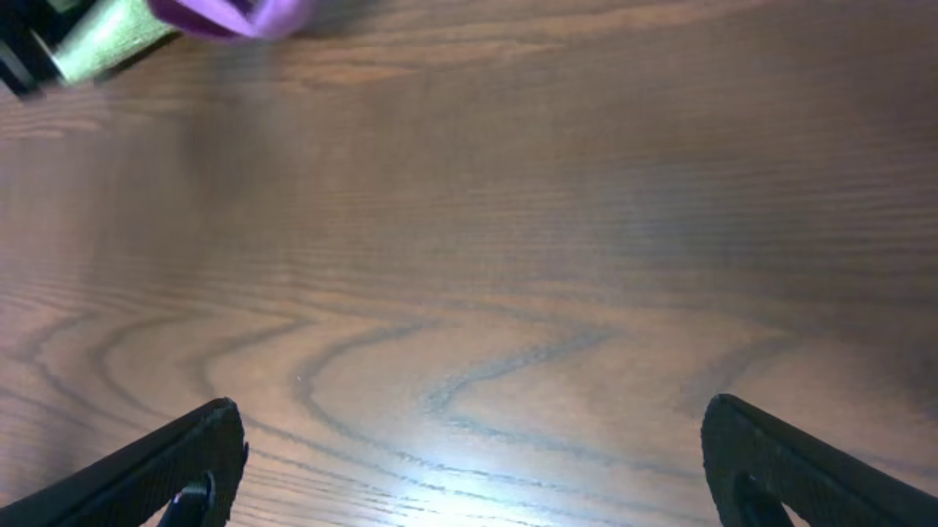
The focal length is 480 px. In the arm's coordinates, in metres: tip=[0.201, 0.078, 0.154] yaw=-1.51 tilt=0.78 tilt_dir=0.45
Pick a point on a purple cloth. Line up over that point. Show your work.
Purple cloth: at (226, 24)
Where the gripper would land: (581, 414)
Error right in the image ≈ -0.226 m
Error up in the image ≈ 0.267 m
Image right, in the arm's axes = (cos(yaw), sin(yaw)) = (cos(-1.51), sin(-1.51)) = (0.061, -0.998)
Image up, in the arm's axes = (-sin(yaw), cos(yaw)) = (0.998, 0.061)
Move = error right × image right + error up × image up = -0.226 × (0.061, -0.998) + 0.267 × (0.998, 0.061) = (0.253, 0.242) m
Target = tip + move = (0.201, 0.078) + (0.253, 0.242) = (0.454, 0.320) m
Length of the move = √(0.253² + 0.242²) = 0.350 m
Already lined up (within 0.02 m)? 0.350 ≥ 0.02, so no
